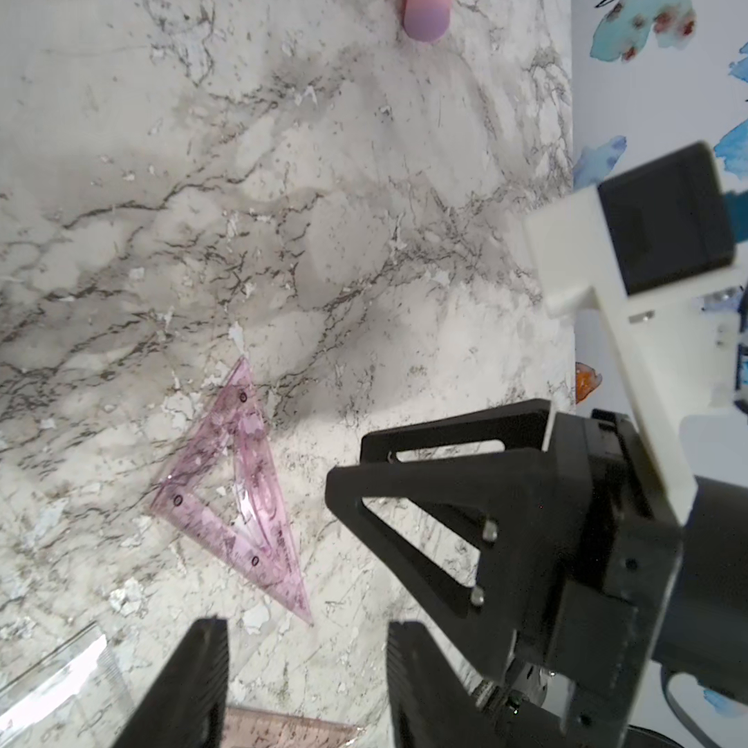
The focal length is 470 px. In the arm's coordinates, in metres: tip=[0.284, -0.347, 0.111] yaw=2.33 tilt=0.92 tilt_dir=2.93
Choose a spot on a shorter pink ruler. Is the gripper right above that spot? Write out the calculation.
Shorter pink ruler: pixel (256, 549)
Going straight down, the gripper lands at: (102, 533)
Error right in the picture ≈ 0.069 m
Error up in the picture ≈ -0.023 m
Picture right, in the arm's axes = (cos(yaw), sin(yaw)) = (cos(2.33), sin(2.33)) = (-0.688, 0.725)
Picture up, in the arm's axes = (-sin(yaw), cos(yaw)) = (-0.725, -0.688)
Move = error right × picture right + error up × picture up = 0.069 × (-0.688, 0.725) + (-0.023) × (-0.725, -0.688) = (-0.031, 0.066) m
New position = tip + move = (0.284, -0.347) + (-0.031, 0.066) = (0.253, -0.281) m
Distance to move = √((-0.031)² + 0.066²) = 0.073 m
Lined up (within 0.02 m)? 0.073 ≥ 0.02, so no
